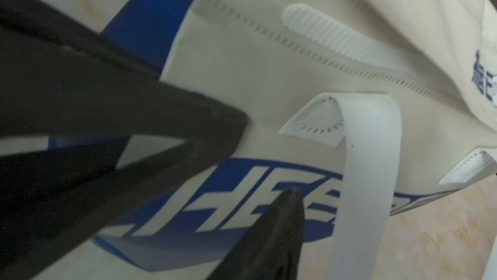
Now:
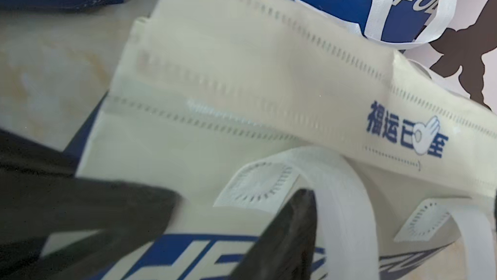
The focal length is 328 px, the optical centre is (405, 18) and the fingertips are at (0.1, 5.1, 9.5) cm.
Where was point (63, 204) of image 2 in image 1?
[159, 101]
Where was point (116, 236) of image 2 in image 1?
[195, 150]
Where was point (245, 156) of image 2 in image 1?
[320, 86]
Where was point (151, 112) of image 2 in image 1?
[241, 20]
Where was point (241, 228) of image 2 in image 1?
[300, 157]
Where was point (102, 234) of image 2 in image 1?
[183, 145]
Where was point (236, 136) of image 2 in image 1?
[318, 63]
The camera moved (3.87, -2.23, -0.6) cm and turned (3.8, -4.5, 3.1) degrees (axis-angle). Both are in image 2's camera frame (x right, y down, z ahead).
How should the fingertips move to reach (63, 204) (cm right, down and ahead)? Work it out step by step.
In image 1: (159, 101)
Lens distortion: small
With the camera's turn undone = (159, 101) rotated by (-3.8, 4.5, -3.1) degrees = (198, 132)
Disparity in x = 198 − 63 = 135 px
Pixels from centre = 198 − 405 = -207 px
Depth = (focal length × move right − pixels from centre × move ahead) ÷ disparity = (328 × 3.87 − (-207) × (-0.6)) ÷ 135 = (1269.36 − 124.2) ÷ 135 = 1145.16 ÷ 135 = 8.5 cm
Right of the camera ≈ -8.9 cm
Down from the camera ≈ 4.5 cm
From the fingertips = (right, down, depth) − fingertips = (-8.9, 4.5, 8.5) − (0.1, 5.1, 9.5) = (-9.0, -0.6, -1.0) cm
Between the fingers? no
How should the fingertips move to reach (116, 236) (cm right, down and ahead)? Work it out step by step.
In image 1: (195, 150)
Lens distortion: small
With the camera's turn undone = (195, 150) rotated by (-3.8, 4.5, -3.1) degrees = (232, 180)
Disparity in x = 232 − 116 = 116 px
Pixels from centre = 232 − 405 = -173 px
Depth = (focal length × move right − pixels from centre × move ahead) ÷ disparity = (328 × 3.87 − (-173) × (-0.6)) ÷ 116 = (1269.36 − 103.8) ÷ 116 = 1165.56 ÷ 116 = 10.0 cm
Right of the camera ≈ -8.8 cm
Down from the camera ≈ 6.2 cm
From the fingertips = (right, down, depth) − fingertips = (-8.8, 6.2, 10.0) − (0.1, 5.1, 9.5) = (-8.9, 1.1, 0.5) cm
Between the fingers? no
